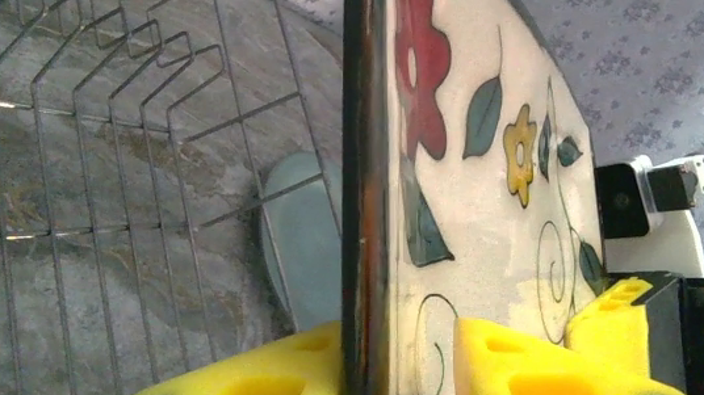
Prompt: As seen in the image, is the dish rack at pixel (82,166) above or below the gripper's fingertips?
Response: above

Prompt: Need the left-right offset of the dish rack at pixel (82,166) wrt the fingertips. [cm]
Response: left 22.2

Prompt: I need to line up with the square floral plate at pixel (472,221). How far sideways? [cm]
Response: right 1.6

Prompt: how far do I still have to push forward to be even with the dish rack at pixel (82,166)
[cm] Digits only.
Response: 23.9

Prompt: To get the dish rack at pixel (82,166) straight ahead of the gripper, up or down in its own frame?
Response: down

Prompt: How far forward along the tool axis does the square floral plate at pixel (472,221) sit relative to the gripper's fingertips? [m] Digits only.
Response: 0.039

